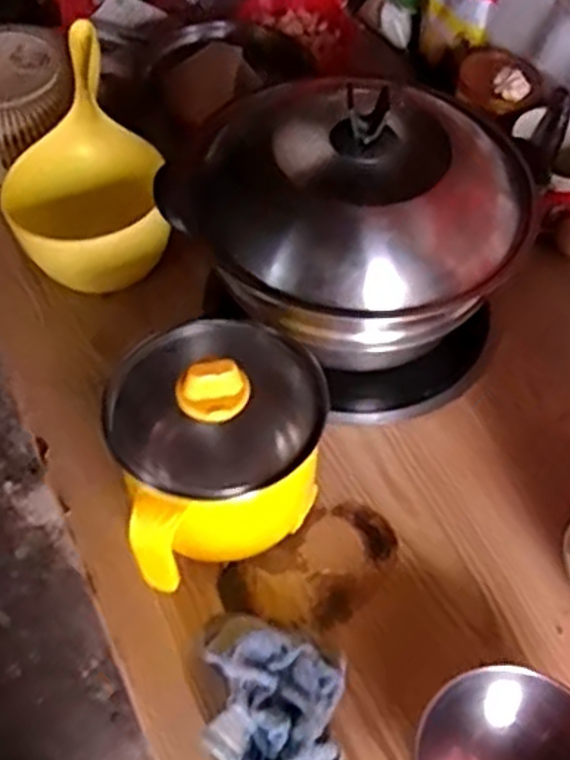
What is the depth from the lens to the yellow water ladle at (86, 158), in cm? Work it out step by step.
Edges: (67, 38), (170, 235)
True size across the line of sight ≈ 24.0 cm
Apparent size = √((170 - 67)² + (235 - 38)²) = 222 px
Focal length ≈ 860 px
Depth = focal length × true size / apparent size = 860 × 24.0 / 222 = 93.0 cm
